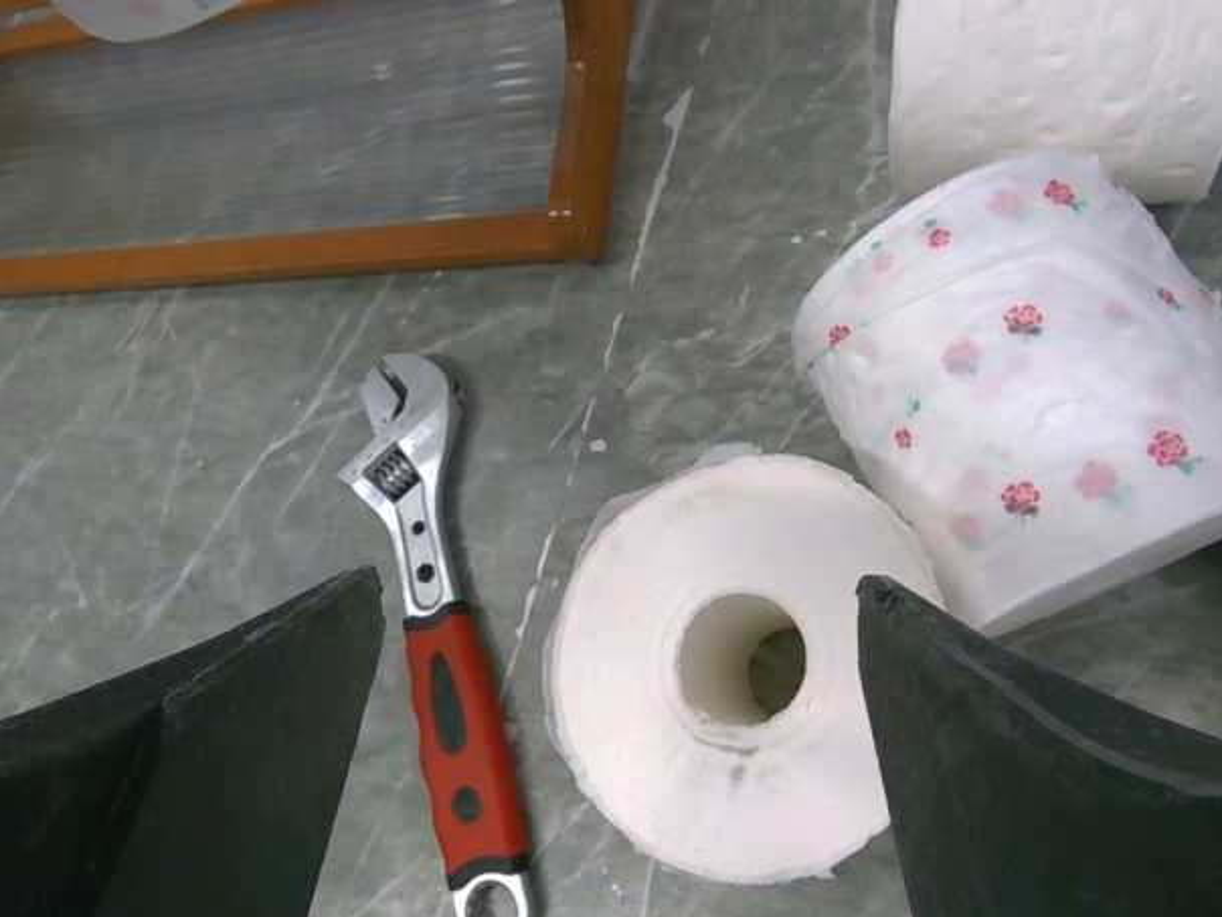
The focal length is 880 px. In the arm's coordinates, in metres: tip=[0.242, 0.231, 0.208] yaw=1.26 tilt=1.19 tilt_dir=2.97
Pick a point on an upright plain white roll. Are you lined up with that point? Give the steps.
Upright plain white roll: at (723, 671)
Going straight down, the gripper lands at: (769, 661)
Offset right in the picture: about -0.011 m
Offset up in the picture: about -0.004 m
Picture right, in the arm's axes = (cos(yaw), sin(yaw)) = (cos(1.26), sin(1.26)) = (0.306, 0.952)
Picture up, in the arm's axes = (-sin(yaw), cos(yaw)) = (-0.952, 0.306)
Move = offset right * picture right + offset up * picture up = -0.011 * (0.306, 0.952) + (-0.004) * (-0.952, 0.306) = (0.000, -0.012) m
New position = tip + move = (0.242, 0.231) + (0.000, -0.012) = (0.242, 0.219) m
Distance to move = sqrt(0.000^2 + (-0.012)^2) = 0.012 m
Lined up (within 0.02 m)? 0.012 < 0.02, so yes
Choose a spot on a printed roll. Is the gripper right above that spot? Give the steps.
Printed roll: at (1049, 387)
Going straight down, the gripper lands at: (769, 661)
Offset right in the picture: about 0.083 m
Offset up in the picture: about 0.065 m
Picture right, in the arm's axes = (cos(yaw), sin(yaw)) = (cos(1.26), sin(1.26)) = (0.306, 0.952)
Picture up, in the arm's axes = (-sin(yaw), cos(yaw)) = (-0.952, 0.306)
Move = offset right * picture right + offset up * picture up = 0.083 * (0.306, 0.952) + 0.065 * (-0.952, 0.306) = (-0.036, 0.099) m
New position = tip + move = (0.242, 0.231) + (-0.036, 0.099) = (0.206, 0.330) m
Distance to move = sqrt((-0.036)^2 + 0.099^2) = 0.105 m
Lined up (within 0.02 m)? 0.105 >= 0.02, so no
